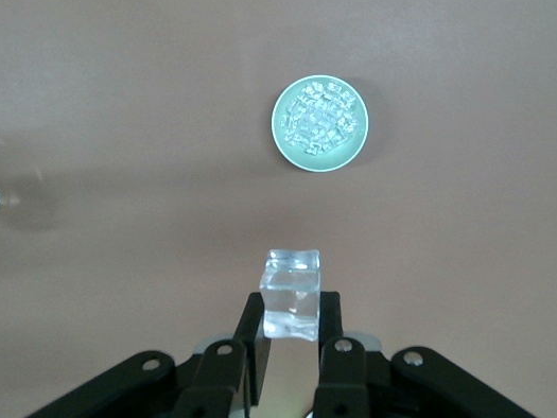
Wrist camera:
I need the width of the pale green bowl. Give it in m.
Approx. 0.136 m

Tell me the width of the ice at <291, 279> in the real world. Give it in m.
Approx. 0.022 m

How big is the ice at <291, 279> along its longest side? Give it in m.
Approx. 0.035 m

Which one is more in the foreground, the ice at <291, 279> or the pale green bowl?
The ice

